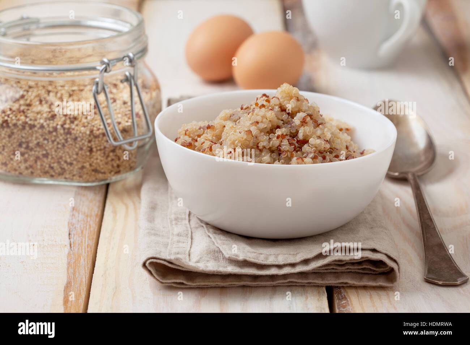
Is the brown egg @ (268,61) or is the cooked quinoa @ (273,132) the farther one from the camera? The brown egg, by depth.
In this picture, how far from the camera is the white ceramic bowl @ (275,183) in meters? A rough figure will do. Looks like 0.38 m.
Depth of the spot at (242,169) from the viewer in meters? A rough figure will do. The spot at (242,169) sits about 0.38 m away.
